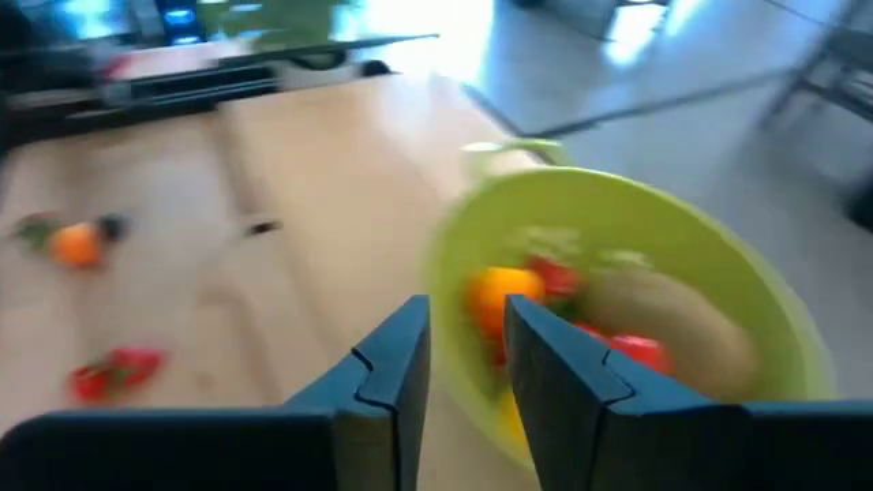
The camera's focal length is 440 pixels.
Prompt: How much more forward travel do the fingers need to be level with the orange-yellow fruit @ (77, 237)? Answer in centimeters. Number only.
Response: 26.5

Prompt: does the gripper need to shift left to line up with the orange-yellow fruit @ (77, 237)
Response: Yes.

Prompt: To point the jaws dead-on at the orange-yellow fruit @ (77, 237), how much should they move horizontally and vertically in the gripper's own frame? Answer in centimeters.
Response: 32.3 to the left, 7.5 down

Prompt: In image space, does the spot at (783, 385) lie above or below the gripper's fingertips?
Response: Below.

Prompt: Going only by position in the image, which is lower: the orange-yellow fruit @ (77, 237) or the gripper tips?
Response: The gripper tips.

